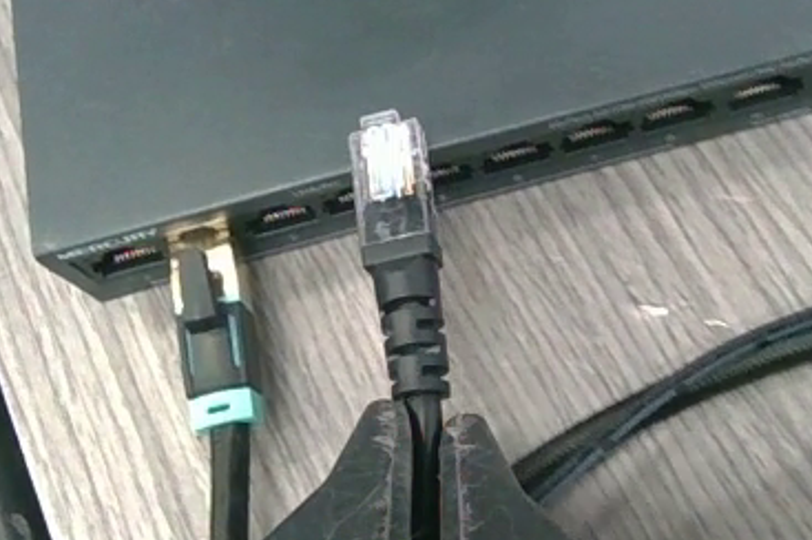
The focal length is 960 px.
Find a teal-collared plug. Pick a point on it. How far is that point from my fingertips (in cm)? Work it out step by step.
Where the fingertips would meet: pixel (429, 436), depth ≈ 14.9 cm
Teal-collared plug: pixel (209, 306), depth ≈ 16.0 cm
Forward = object depth - fingertip depth = 16.0 - 14.9 = 1.1 cm
Right of the fingertips ≈ -3.7 cm
Down from the fingertips ≈ -2.0 cm
Straight-line distance = sqrt(forward^2 + right^2 + down^2) = sqrt(1.1^2 + (-3.7)^2 + (-2.0)^2) = 4.3 cm
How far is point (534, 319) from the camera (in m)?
0.173
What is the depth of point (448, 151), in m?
0.161
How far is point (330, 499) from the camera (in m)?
0.103
